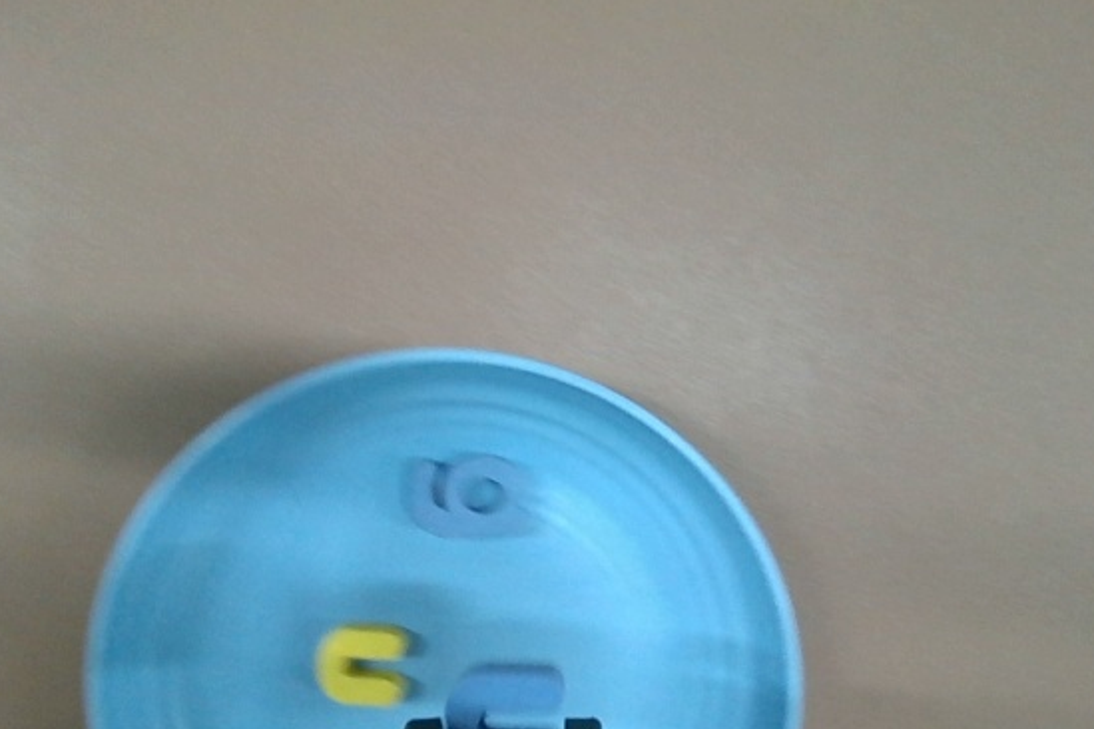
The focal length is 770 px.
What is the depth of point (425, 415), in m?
0.216
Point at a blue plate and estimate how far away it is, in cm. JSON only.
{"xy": [481, 502], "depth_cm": 22.4}
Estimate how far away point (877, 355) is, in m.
0.228
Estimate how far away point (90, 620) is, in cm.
23.0
